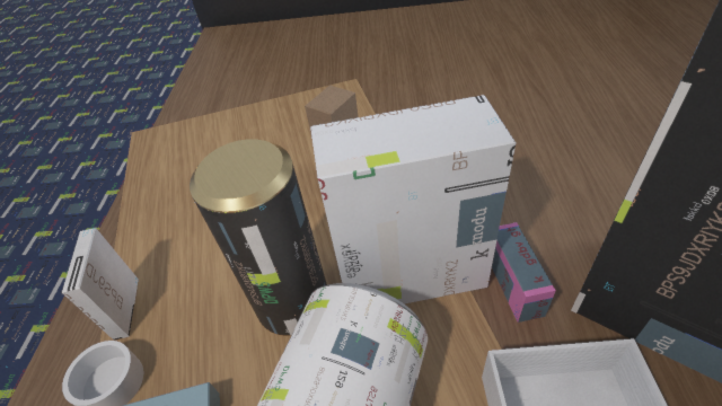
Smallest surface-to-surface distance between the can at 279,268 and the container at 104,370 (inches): 3
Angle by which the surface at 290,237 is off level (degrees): 90
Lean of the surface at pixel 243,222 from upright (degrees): 0
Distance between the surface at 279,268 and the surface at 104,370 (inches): 6
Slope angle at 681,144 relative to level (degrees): 90
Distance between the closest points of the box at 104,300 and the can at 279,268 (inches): 4
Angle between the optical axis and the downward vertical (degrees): 44
